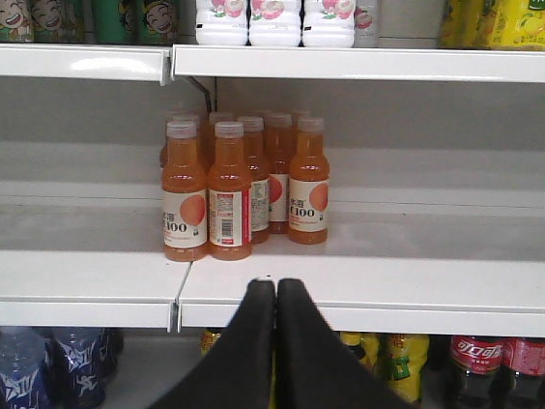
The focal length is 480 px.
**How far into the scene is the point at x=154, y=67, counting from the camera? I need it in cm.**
Estimated at 49.2cm.

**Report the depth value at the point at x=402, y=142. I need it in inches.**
34.3in or so.

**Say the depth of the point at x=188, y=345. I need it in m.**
Its depth is about 0.989m.

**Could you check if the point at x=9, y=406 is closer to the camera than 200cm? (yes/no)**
yes

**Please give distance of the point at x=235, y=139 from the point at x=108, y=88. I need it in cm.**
32.5cm

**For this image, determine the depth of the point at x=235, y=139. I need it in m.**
It's roughly 0.653m from the lens.

